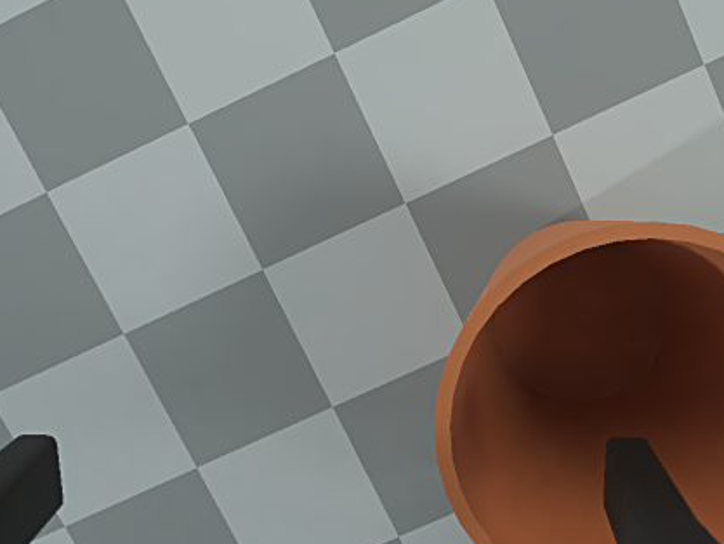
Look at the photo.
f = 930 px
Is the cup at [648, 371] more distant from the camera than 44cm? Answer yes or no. No
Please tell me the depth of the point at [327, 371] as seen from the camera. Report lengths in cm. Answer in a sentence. Along the camera's viewing axis, the point at [327, 371] is 27.1cm out.
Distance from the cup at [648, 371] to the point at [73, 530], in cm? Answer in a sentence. distance from the point at [73, 530] to the cup at [648, 371] is roughly 17.7cm
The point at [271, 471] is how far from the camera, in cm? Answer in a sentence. From where the picture was taken, the point at [271, 471] is about 27.9cm away.
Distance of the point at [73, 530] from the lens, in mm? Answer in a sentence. Relative to the camera, the point at [73, 530] sits at a depth of 288mm.
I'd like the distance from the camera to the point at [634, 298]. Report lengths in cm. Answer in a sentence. Looking through the camera, the point at [634, 298] is about 25.4cm away.
